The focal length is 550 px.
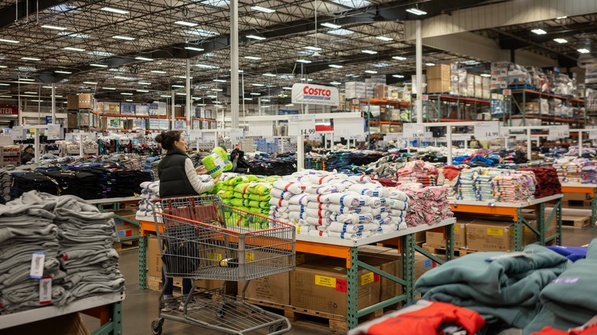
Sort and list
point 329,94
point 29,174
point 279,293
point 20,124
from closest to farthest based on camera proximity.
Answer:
point 279,293 → point 329,94 → point 29,174 → point 20,124

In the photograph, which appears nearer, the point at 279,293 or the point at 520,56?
the point at 279,293

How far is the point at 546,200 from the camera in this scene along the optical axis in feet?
27.1

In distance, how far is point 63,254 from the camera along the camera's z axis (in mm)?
3021

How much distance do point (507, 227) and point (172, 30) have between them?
17.8 meters

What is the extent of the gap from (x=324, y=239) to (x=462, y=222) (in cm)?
393

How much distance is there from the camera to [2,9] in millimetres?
17938

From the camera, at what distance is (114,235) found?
10.9 feet

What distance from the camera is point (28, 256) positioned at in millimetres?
2846

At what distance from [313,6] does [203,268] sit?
16576 mm

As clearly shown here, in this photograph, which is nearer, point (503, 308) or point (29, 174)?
point (503, 308)

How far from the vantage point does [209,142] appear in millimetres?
22016

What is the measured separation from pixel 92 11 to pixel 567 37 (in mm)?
19804

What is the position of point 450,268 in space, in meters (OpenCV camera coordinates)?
(0.53, 0.35, 1.92)

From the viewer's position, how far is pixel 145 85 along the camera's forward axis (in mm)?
37500

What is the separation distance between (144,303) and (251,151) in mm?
12853

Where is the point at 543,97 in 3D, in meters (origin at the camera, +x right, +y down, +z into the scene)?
(8.79, -2.51, 19.55)

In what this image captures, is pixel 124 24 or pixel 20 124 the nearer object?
pixel 124 24

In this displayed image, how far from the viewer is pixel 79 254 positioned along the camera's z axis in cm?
306

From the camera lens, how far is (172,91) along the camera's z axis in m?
33.7

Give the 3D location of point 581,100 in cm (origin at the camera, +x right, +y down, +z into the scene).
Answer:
(1172, -277, 2259)

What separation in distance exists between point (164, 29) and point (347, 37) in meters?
7.80

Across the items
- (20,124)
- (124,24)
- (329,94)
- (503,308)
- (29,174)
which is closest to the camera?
(503,308)
